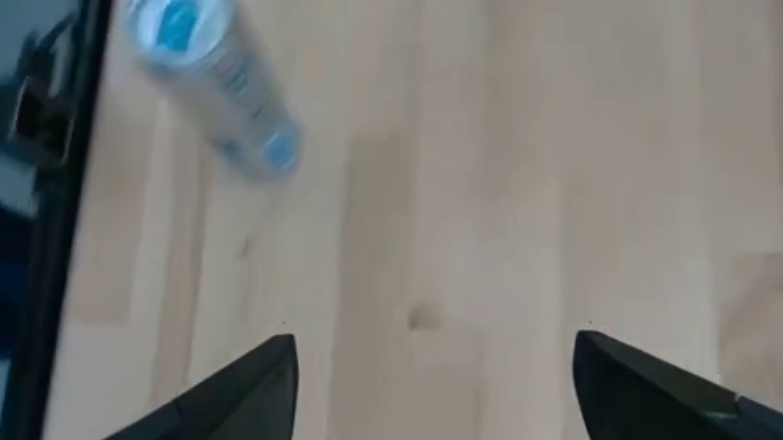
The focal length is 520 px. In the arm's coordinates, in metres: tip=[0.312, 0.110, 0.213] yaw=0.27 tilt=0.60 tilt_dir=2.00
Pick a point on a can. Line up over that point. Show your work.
Can: pixel (198, 48)
Spot straight below the gripper: (442, 390)
Offset right in the image: about -0.102 m
Offset up in the image: about 0.144 m
Image right, in the arm's axes = (cos(yaw), sin(yaw)) = (cos(0.27), sin(0.27)) = (0.964, 0.267)
Image up, in the arm's axes = (-sin(yaw), cos(yaw)) = (-0.267, 0.964)
Move = offset right * image right + offset up * image up = -0.102 * (0.964, 0.267) + 0.144 * (-0.267, 0.964) = (-0.137, 0.112) m
Target = tip + move = (0.312, 0.110) + (-0.137, 0.112) = (0.175, 0.222) m
Distance to move = sqrt((-0.137)^2 + 0.112^2) = 0.177 m
Lined up to begin with (within 0.02 m)? 0.177 >= 0.02, so no
